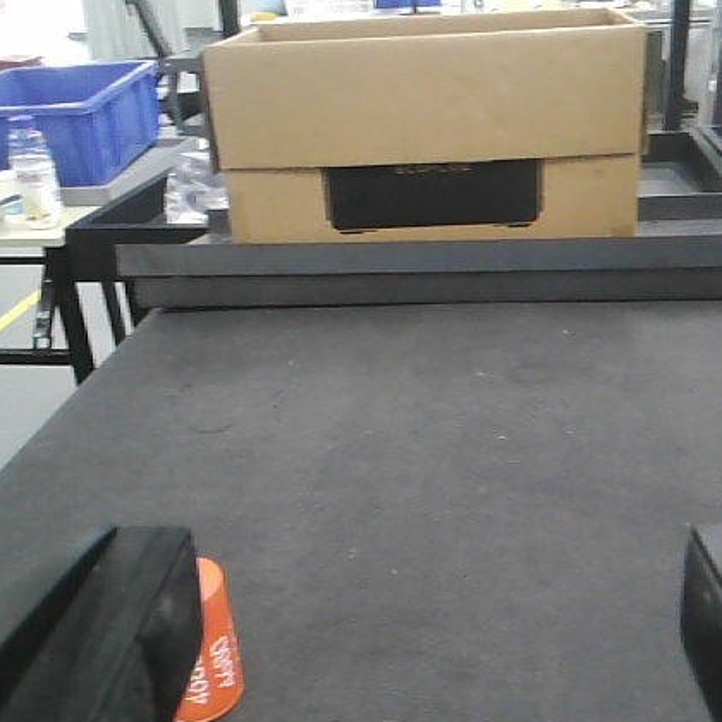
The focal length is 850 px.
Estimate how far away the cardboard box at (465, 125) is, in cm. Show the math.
Actual span ≈ 44.2 cm
Edges: (215, 132), (640, 121)
Span in pixels = √((640 − 215)² + (132 − 121)²) = 425 px
Distance from the camera = focal length × actual span / span in pixels = 850 × 44.2 / 425 = 88.4 cm
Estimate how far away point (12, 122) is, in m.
1.369
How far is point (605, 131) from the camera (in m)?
0.889
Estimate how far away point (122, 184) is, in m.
1.565
